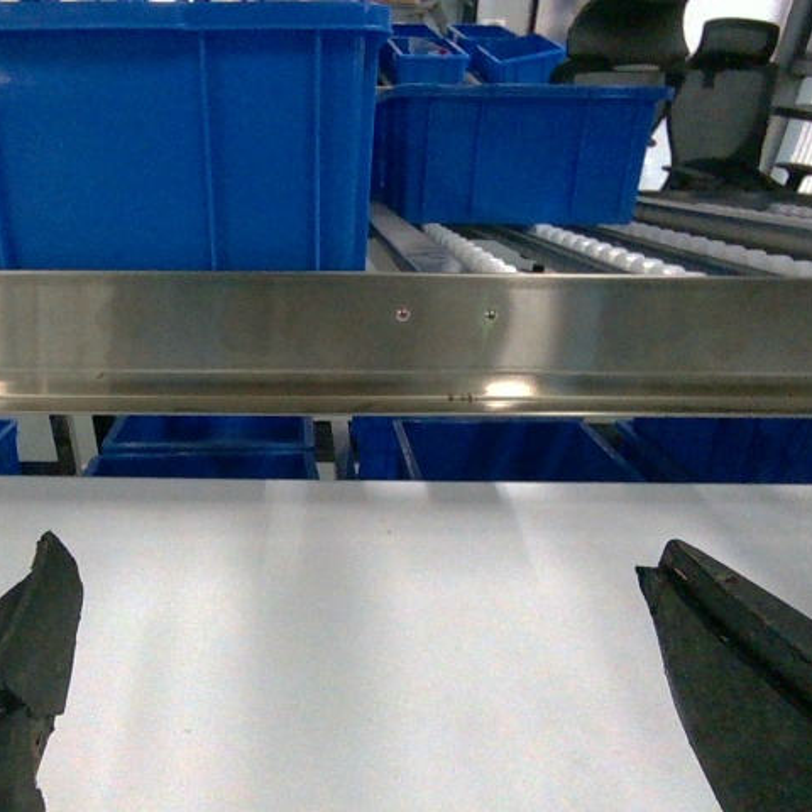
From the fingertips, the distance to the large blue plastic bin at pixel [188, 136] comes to 14.8 in.
